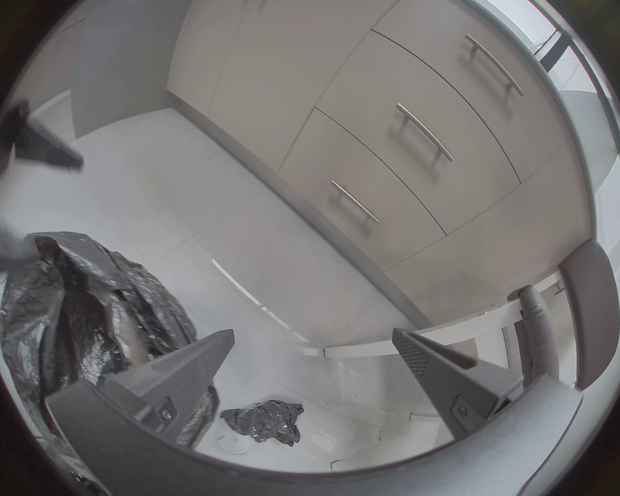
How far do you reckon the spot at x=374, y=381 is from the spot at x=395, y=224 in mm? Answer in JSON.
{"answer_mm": 481}
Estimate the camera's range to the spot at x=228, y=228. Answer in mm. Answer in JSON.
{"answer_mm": 432}
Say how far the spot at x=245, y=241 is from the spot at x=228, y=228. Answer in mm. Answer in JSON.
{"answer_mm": 62}
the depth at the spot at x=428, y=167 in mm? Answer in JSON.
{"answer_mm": 290}
